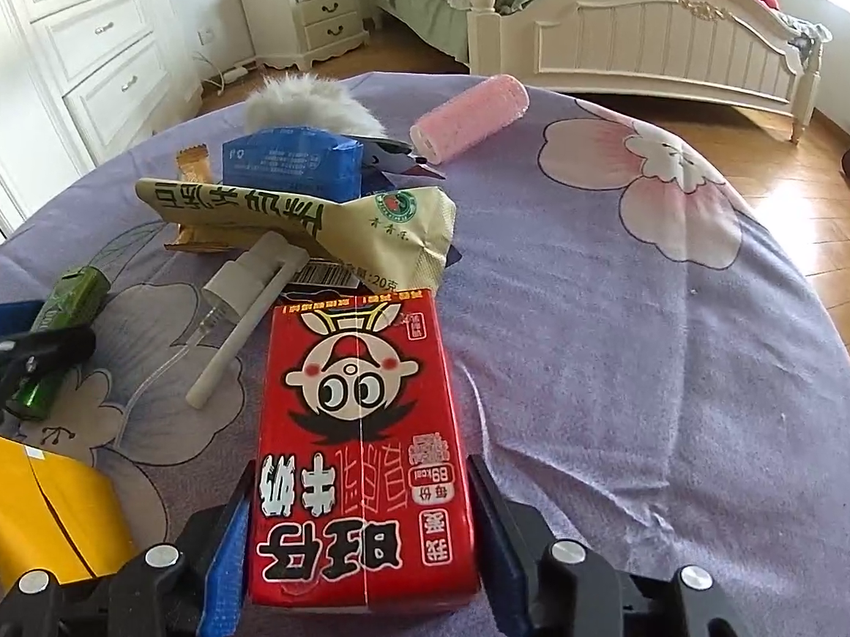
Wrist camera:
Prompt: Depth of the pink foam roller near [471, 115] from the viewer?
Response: 21.5 cm

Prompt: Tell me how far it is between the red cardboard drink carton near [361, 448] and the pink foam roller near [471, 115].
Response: 20.0 cm

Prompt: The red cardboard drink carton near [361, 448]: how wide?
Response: 4.8 cm

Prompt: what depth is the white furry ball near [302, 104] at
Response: 18.2 cm

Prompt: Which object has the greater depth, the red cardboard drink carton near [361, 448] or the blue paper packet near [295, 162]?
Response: the blue paper packet

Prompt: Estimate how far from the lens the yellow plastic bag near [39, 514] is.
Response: 9.3 cm

